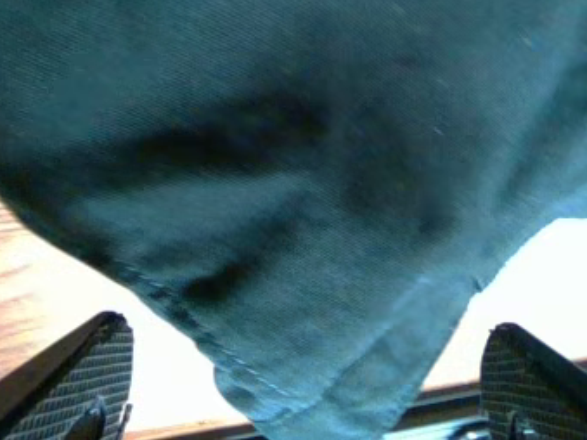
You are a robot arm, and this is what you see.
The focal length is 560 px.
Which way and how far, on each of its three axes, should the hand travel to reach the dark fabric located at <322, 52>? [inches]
Estimate: 0.1 inches to the right, 1.5 inches up and 1.8 inches forward.
